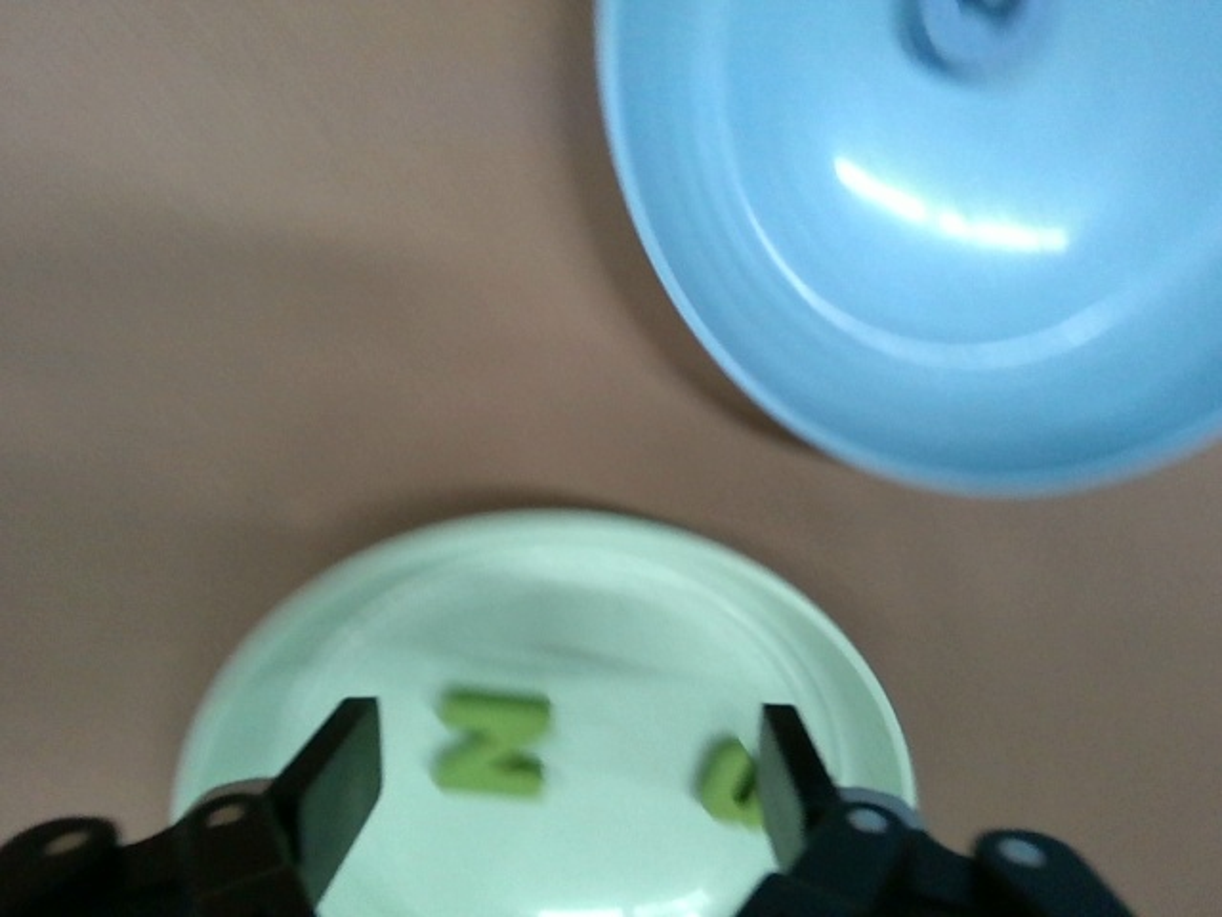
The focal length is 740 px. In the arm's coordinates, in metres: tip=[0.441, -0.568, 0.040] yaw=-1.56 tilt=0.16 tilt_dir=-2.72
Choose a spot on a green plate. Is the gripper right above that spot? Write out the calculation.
Green plate: at (613, 648)
Going straight down, the gripper lands at: (569, 661)
Error right in the image ≈ 0.012 m
Error up in the image ≈ 0.003 m
Image right, in the arm's axes = (cos(yaw), sin(yaw)) = (cos(-1.56), sin(-1.56)) = (0.011, -1.000)
Image up, in the arm's axes = (-sin(yaw), cos(yaw)) = (1.000, 0.011)
Move = error right × image right + error up × image up = 0.012 × (0.011, -1.000) + 0.003 × (1.000, 0.011) = (0.003, -0.012) m
Goal = tip + move = (0.441, -0.568) + (0.003, -0.012) = (0.444, -0.580) m
Length of the move = √(0.003² + (-0.012)²) = 0.012 m
Lined up (within 0.02 m)? 0.012 < 0.02, so yes
